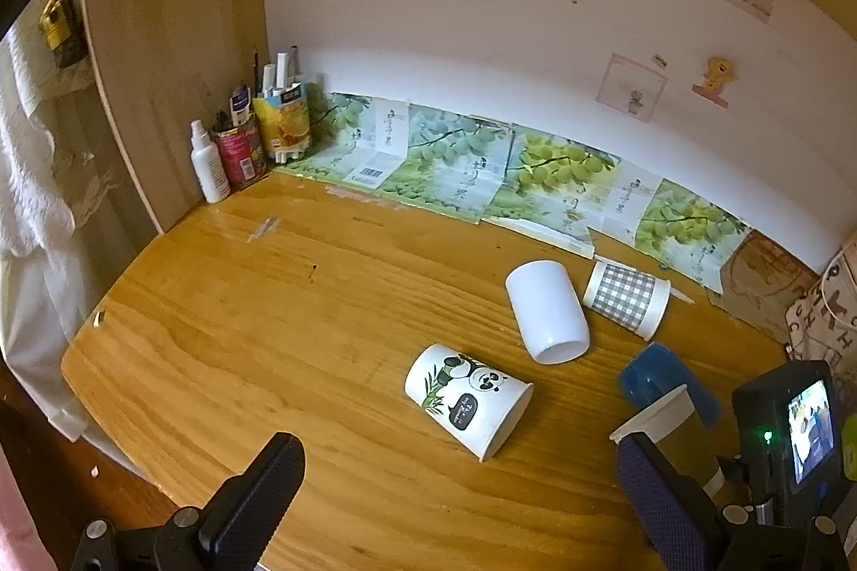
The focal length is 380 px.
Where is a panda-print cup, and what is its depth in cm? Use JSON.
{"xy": [478, 403], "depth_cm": 26.0}
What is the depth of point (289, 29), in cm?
39.6
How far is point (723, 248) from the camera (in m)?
0.439
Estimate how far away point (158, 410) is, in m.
0.282
